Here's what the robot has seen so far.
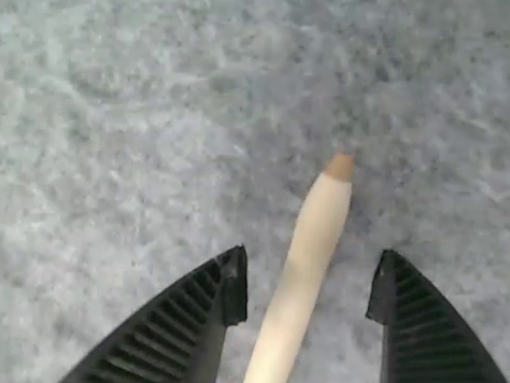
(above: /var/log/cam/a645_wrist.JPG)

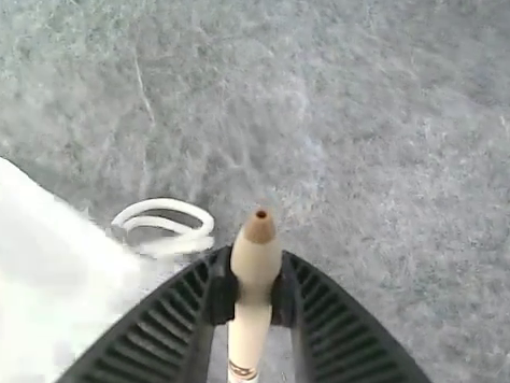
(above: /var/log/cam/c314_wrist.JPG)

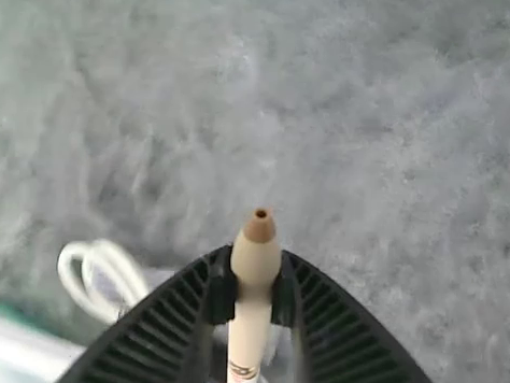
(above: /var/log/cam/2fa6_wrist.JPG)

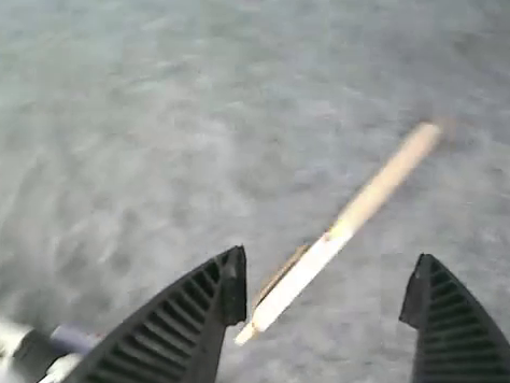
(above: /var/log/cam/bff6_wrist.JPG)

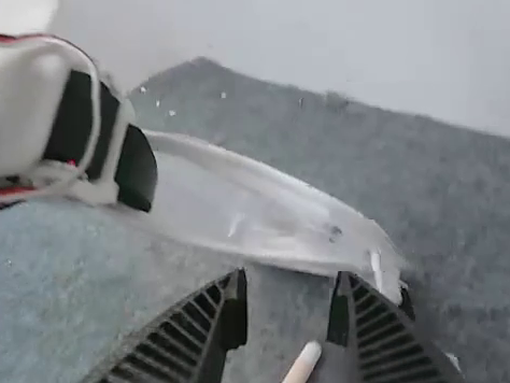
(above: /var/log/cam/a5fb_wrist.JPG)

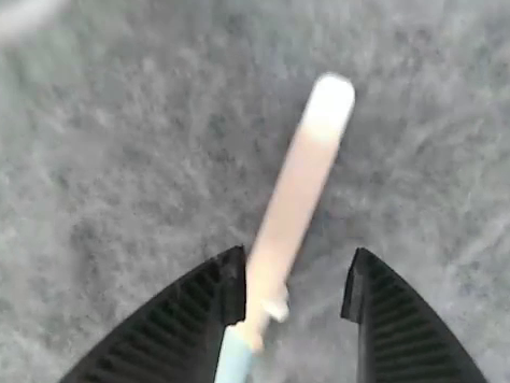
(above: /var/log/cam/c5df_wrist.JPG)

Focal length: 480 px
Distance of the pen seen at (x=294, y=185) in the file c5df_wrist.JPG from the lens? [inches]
Roughly 5.5 in from the viewpoint.
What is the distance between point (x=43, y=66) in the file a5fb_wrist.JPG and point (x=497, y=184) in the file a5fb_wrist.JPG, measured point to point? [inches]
Around 14.1 in.
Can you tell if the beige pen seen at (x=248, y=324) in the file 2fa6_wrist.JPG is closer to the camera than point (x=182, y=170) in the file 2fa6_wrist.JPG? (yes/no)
Yes.
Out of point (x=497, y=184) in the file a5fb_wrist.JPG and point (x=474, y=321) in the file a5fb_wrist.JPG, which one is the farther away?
Point (x=497, y=184) in the file a5fb_wrist.JPG is the more distant one.
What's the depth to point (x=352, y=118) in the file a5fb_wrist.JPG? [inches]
20.2 in.
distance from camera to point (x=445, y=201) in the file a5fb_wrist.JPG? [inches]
Estimated at 15.5 in.
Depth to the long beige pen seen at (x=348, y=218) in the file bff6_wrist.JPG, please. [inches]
Approximately 9.2 in.
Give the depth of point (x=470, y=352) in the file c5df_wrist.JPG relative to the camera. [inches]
Looks like 6.0 in.
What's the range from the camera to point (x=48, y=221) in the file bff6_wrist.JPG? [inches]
Maybe 10.6 in.
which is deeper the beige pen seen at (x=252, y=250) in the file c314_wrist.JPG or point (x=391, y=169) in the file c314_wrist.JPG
Point (x=391, y=169) in the file c314_wrist.JPG is further away.
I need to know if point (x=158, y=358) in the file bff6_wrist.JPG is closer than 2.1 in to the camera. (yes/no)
No.
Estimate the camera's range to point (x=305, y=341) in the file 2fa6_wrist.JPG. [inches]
Depth: 3.9 in.
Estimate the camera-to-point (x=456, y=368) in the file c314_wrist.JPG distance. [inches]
10.2 in.
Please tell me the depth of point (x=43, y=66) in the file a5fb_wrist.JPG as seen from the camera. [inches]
About 6.5 in from the camera.
